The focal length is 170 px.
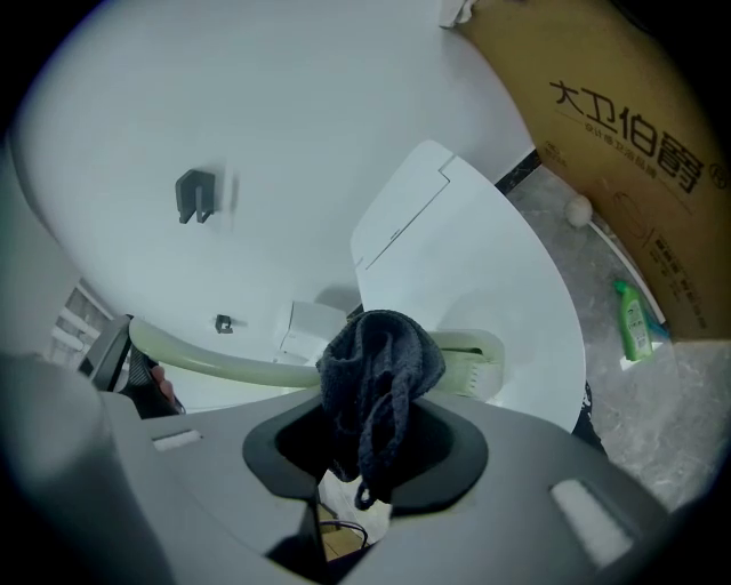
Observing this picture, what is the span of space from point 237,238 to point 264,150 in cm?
40.6

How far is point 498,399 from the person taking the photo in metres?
0.172

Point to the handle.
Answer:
(217, 362)

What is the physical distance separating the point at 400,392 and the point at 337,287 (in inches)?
40.31

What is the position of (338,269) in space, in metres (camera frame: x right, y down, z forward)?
(-0.147, -0.155, 0.924)

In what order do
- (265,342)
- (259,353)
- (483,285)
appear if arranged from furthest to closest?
(259,353) → (265,342) → (483,285)

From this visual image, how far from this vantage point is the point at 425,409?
0.220ft

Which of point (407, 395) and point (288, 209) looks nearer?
point (407, 395)

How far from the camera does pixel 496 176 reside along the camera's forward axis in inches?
20.03

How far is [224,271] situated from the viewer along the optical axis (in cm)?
77.3

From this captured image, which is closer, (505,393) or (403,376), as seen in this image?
(403,376)

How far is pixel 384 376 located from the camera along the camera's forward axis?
8.2 centimetres

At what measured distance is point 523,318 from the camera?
0.546 ft

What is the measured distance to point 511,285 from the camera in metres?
0.185

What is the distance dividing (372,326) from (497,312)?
198mm

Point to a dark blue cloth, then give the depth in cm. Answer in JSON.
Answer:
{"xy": [378, 369], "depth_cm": 8.6}

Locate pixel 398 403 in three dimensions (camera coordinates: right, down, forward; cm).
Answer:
(1.5, 4.9, 7.1)

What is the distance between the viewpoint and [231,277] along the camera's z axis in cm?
82.5

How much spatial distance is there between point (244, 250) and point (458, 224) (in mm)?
852
